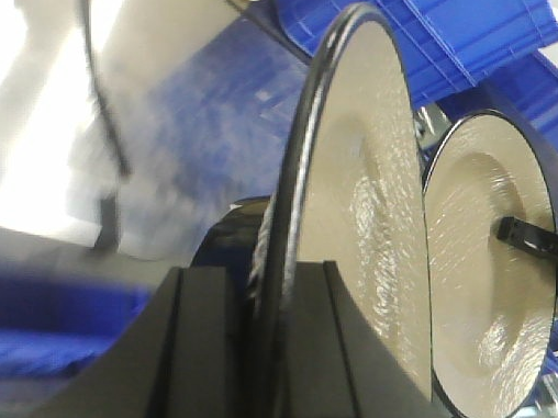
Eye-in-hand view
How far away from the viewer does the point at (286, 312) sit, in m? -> About 0.093m from the camera.
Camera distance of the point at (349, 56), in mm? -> 161mm, roughly.
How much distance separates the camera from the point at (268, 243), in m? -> Around 0.097m.
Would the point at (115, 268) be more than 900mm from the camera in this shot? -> no
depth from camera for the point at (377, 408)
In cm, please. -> Depth: 7.5cm.
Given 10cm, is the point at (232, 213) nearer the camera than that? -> no
